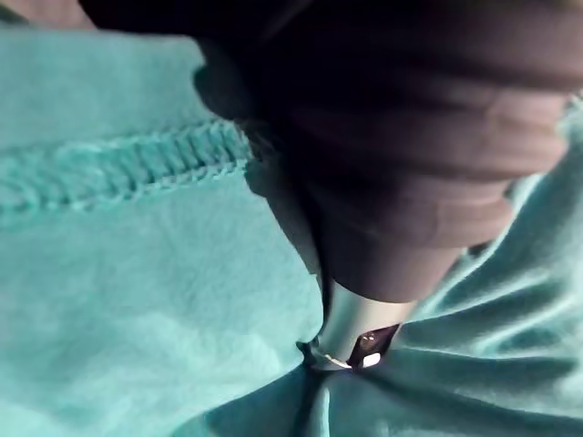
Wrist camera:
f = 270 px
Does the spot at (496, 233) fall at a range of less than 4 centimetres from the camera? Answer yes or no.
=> No
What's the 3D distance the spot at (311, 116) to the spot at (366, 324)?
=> About 6.0 centimetres
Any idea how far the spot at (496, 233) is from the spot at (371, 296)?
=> About 3.3 centimetres
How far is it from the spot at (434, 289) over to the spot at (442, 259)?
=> About 2.1 centimetres
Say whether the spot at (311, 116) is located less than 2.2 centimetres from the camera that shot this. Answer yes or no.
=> No
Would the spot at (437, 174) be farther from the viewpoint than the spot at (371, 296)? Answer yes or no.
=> No
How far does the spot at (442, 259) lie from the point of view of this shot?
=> About 6.4 centimetres
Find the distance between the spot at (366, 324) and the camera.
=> About 8.1 centimetres
